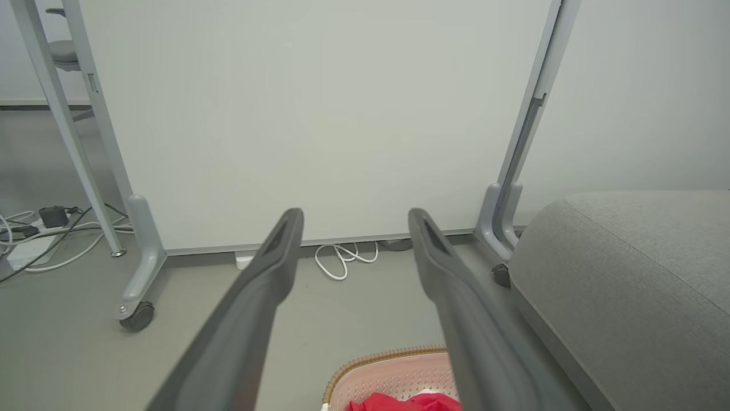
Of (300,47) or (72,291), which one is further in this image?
(72,291)

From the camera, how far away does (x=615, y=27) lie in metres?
0.66

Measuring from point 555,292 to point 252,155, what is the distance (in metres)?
0.70

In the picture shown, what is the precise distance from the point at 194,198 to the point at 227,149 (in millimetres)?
158

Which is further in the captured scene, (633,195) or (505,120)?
(505,120)

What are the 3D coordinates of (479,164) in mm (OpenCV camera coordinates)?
(325, -95, 793)

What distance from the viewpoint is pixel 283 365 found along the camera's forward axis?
0.56 meters

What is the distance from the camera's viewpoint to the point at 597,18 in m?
0.64

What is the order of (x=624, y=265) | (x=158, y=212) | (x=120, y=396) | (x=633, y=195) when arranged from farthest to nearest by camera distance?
(x=158, y=212) → (x=633, y=195) → (x=120, y=396) → (x=624, y=265)

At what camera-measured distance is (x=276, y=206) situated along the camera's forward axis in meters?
0.73

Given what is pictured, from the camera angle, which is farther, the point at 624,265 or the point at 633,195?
the point at 633,195

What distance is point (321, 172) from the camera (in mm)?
707

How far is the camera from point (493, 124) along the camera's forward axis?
0.74m

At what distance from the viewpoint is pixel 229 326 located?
0.199ft

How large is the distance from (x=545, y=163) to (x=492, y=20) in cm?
45.7

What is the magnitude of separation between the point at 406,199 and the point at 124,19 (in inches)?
28.58

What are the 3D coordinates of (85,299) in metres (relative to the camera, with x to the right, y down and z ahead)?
(-0.703, 0.255, 0.660)

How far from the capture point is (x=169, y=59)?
52.7cm

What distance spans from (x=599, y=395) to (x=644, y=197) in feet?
1.25

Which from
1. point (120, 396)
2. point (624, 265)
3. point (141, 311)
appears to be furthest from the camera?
point (141, 311)

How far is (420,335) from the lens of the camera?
644mm

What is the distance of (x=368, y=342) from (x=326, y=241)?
301 millimetres

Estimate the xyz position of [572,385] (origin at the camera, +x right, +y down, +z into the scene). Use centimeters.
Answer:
(42.3, 38.5, 54.7)
